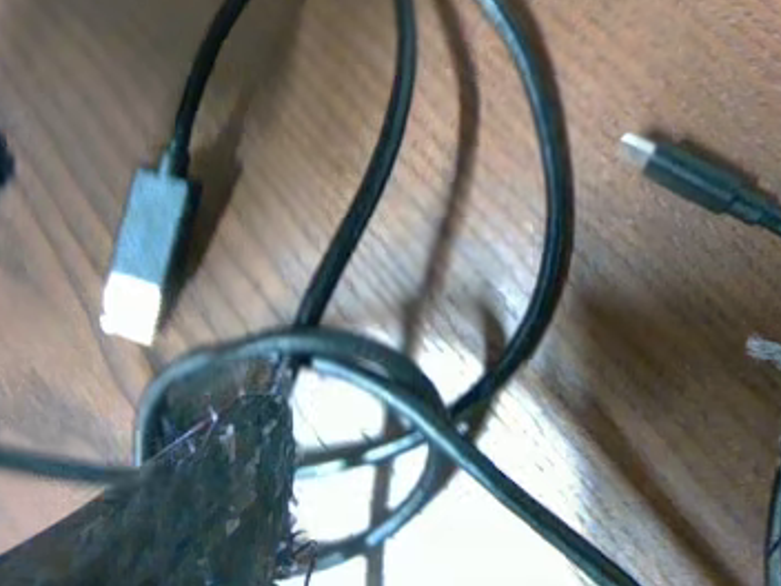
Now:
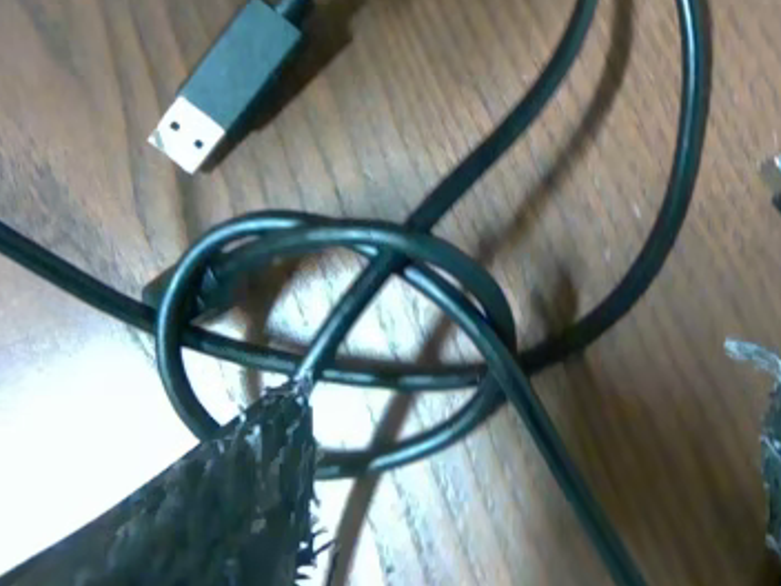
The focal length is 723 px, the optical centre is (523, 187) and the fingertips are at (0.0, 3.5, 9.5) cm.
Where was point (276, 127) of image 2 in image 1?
[205, 269]
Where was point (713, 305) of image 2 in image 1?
[626, 286]
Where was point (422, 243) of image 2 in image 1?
[313, 335]
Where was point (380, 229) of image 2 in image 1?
[281, 335]
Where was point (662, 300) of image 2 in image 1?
[576, 298]
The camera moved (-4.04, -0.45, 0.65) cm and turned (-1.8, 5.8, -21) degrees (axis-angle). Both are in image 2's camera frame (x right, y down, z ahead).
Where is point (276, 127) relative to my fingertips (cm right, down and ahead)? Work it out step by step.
Same point in image 1: (205, 269)
Lens distortion: small
Corrected for the turn = (205, 269) rotated by (1.8, -5.8, 21) degrees = (110, 111)
Shift in x = 110 - 276 = -166 px
Pixels from centre = 110 - 523 = -413 px
Depth = (focal length × move right - pixels from centre × move ahead) / shift = (723 × (-4.04) - (-413) × 0.65) / (-166) = (-2920.92 - (-268.45)) / (-166) = -2652.47 / (-166) = 16.0 cm
Right of the camera = (x - centre x) × depth / focal length = (276 - 523) × 16.0 / 723 = -5.5 cm
Down from the camera = (y - centre y) × depth / focal length = (127 - 187) × 16.0 / 723 = -1.3 cm
From the fingertips = (right, down, depth) - fingertips = (-5.5, -1.3, 16.0) - (0.0, 3.5, 9.5) = (-5.5, -4.8, 6.5) cm
Between the fingers? no
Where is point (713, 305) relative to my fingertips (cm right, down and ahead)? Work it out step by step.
Same point in image 1: (626, 286)
Lens distortion: small
Corrected for the turn = (626, 286) rotated by (1.8, -5.8, 21) degrees = (516, 280)
Shift in x = 516 - 713 = -197 px
Pixels from centre = 516 - 523 = -7 px
Depth = (focal length × move right - pixels from centre × move ahead) / shift = (723 × (-4.04) - (-7) × 0.65) / (-197) = (-2920.92 - (-4.55)) / (-197) = -2916.37 / (-197) = 14.8 cm
Right of the camera = (x - centre x) × depth / focal length = (713 - 523) × 14.8 / 723 = 3.9 cm
Down from the camera = (y - centre y) × depth / focal length = (305 - 187) × 14.8 / 723 = 2.4 cm
From the fingertips = (right, down, depth) - fingertips = (3.9, 2.4, 14.8) - (0.0, 3.5, 9.5) = (3.9, -1.1, 5.3) cm
Between the fingers? no
